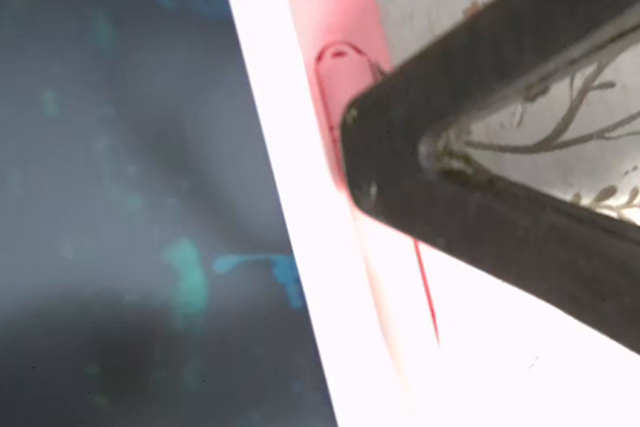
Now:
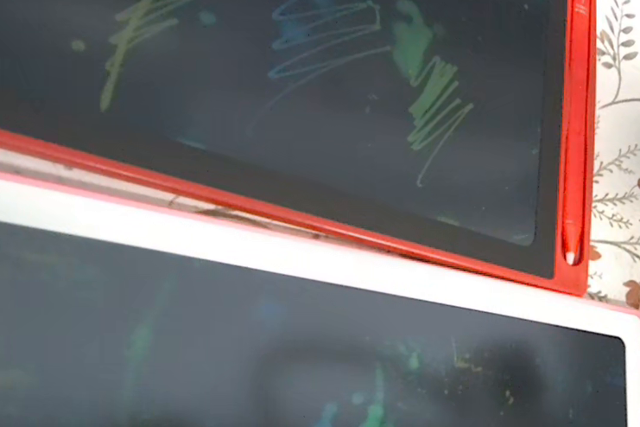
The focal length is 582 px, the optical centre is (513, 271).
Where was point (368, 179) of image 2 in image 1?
out of view
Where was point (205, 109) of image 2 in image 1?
out of view
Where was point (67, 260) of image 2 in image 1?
out of view
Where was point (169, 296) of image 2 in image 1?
out of view
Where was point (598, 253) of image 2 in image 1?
out of view
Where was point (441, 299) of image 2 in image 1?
out of view
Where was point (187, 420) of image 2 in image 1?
out of view
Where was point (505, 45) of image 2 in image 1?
out of view
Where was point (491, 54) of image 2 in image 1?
out of view
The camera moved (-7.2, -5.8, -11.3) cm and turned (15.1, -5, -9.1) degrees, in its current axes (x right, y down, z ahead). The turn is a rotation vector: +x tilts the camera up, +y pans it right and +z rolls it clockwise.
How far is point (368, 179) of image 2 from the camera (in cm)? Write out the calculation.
Same point in image 1: out of view, so can't triangulate
Estimated depth ≈ 17.7 cm
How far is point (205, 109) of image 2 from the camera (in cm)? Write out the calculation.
Same point in image 1: out of view, so can't triangulate
Estimated depth ≈ 15.7 cm
